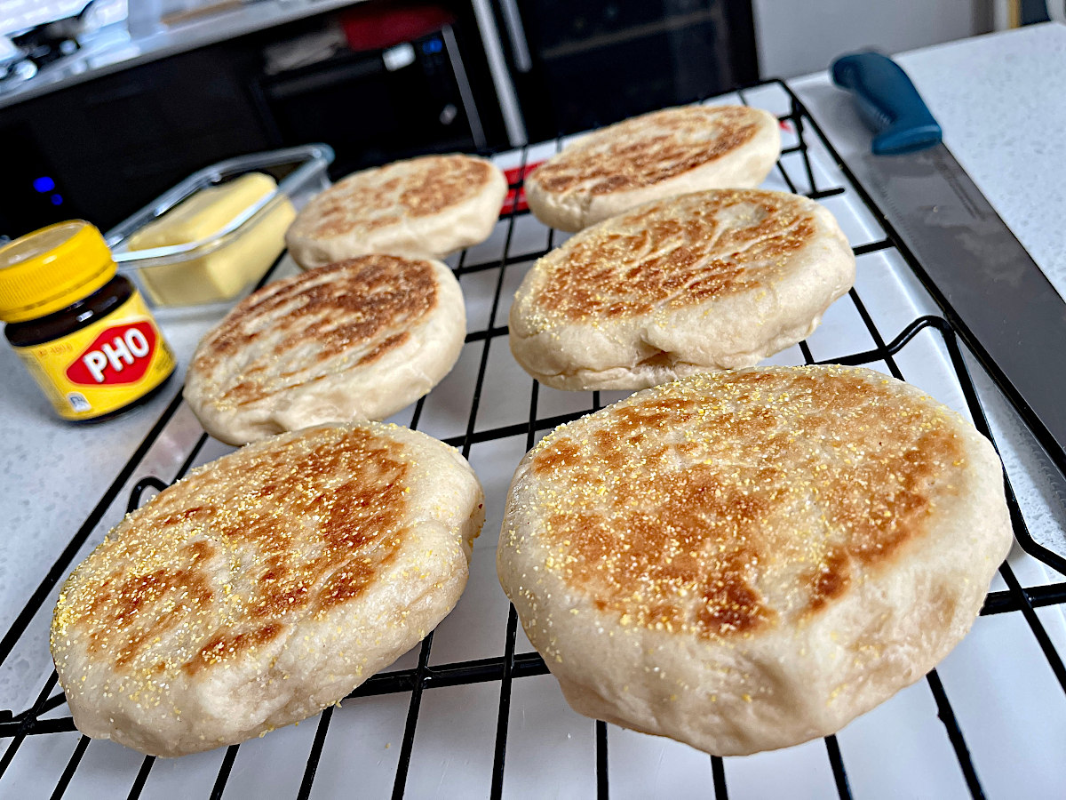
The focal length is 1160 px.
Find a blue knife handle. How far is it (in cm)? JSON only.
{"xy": [887, 102], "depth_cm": 60.8}
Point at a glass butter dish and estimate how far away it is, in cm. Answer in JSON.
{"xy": [218, 225], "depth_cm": 65.2}
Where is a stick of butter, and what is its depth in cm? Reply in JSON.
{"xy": [225, 258], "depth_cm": 64.5}
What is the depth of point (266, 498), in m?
0.461
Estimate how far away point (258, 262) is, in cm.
67.7
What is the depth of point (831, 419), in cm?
41.8
